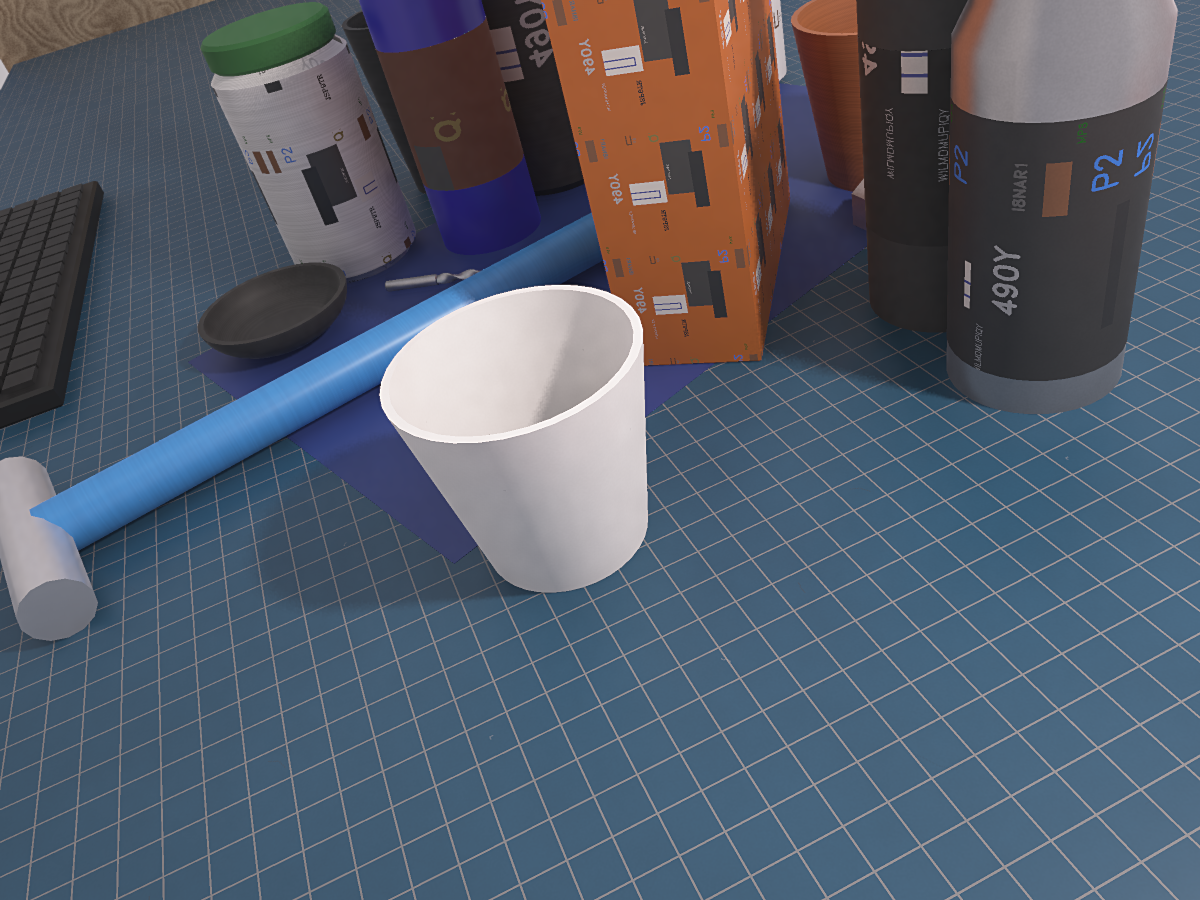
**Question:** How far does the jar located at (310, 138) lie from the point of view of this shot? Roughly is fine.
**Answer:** The jar located at (310, 138) sits about 49 cm away.

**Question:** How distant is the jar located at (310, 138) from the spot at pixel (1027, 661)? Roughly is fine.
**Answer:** Roughly 42 cm in a straight line.

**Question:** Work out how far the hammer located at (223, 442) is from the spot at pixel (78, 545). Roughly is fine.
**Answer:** Somewhere around 7 cm.

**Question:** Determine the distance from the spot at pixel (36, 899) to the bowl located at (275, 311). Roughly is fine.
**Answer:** I'd say 33 cm.

